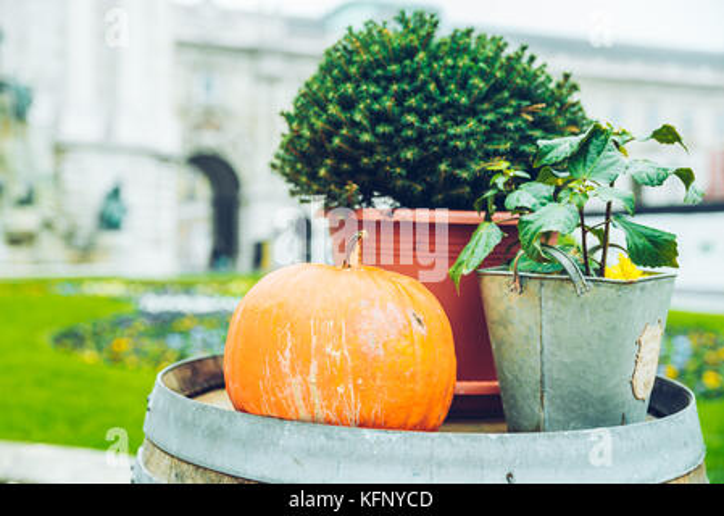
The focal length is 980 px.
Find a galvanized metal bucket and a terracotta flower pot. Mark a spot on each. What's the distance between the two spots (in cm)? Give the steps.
Galvanized metal bucket: at (574, 345), depth: about 103.1 cm
Terracotta flower pot: at (431, 266), depth: about 123.6 cm
Offset across the image: about 15.9 cm
Depth offset = 123.6 - 103.1 = 20.5 cm
Distance = sqrt(offset across the image^2 + depth offset^2) = sqrt(15.9^2 + 20.5^2) = 25.9 cm
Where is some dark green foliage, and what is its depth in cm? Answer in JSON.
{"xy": [418, 115], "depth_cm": 123.9}
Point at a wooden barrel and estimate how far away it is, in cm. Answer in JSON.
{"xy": [405, 458], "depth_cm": 93.1}
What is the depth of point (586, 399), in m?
1.053
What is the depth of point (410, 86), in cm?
124.7
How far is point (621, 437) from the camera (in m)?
0.950
